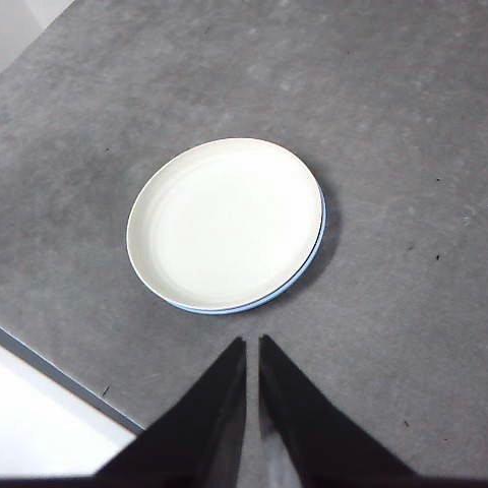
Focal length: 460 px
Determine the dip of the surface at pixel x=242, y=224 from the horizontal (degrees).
1
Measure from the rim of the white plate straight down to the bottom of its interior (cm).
2
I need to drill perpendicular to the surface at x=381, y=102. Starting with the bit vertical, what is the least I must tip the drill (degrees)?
0
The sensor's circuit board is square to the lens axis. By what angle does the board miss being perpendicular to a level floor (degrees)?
55
